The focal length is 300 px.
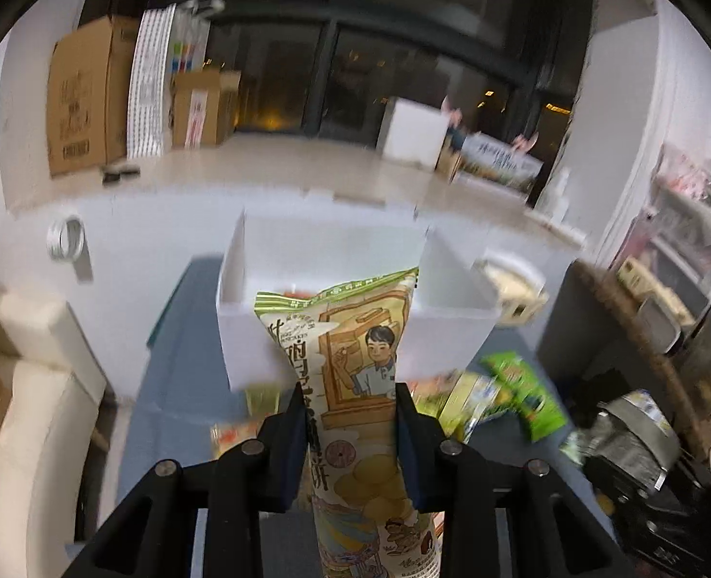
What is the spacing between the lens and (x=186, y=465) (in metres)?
0.203

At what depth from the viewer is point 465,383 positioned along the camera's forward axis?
0.274m

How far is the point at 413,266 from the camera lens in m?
0.482

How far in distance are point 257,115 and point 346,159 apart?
0.402 meters

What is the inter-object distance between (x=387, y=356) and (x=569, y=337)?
1000mm

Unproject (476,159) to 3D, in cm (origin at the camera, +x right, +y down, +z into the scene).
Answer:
(33.7, -36.7, 72.7)

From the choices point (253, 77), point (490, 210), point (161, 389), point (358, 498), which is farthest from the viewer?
point (253, 77)

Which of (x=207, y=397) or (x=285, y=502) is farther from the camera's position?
(x=207, y=397)

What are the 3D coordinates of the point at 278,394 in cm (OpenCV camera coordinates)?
(-7.6, 10.2, 27.1)

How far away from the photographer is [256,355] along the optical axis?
0.254 m

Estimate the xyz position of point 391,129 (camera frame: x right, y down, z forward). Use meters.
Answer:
(0.098, -0.439, 0.723)

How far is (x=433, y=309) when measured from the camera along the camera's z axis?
431 mm

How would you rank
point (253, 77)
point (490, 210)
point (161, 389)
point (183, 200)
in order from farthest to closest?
point (253, 77)
point (490, 210)
point (183, 200)
point (161, 389)

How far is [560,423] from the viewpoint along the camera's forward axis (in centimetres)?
30.1

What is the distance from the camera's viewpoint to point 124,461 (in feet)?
0.599

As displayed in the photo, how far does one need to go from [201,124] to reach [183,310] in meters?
0.516

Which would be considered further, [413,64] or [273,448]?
[413,64]

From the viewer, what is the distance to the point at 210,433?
0.238 m

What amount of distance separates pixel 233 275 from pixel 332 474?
270mm

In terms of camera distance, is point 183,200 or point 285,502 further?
point 183,200

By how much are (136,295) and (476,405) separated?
0.622 metres

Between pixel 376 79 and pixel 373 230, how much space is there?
691 millimetres

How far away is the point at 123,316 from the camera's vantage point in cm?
51.0
